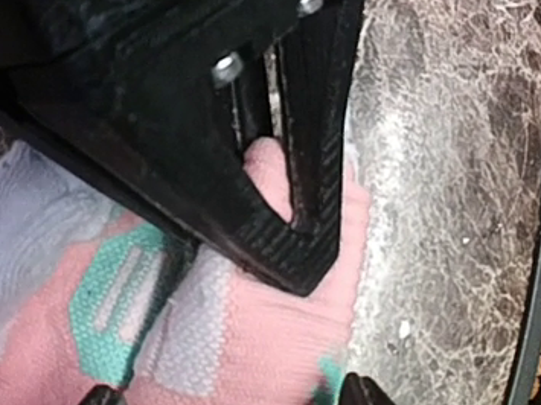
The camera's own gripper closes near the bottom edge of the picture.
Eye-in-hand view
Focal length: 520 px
In the tool frame, the up-or-down offset from the tool line to the sock near [232, 392] is 1 mm up.
In this image, the depth of the sock near [232, 392] is roughly 91 mm.
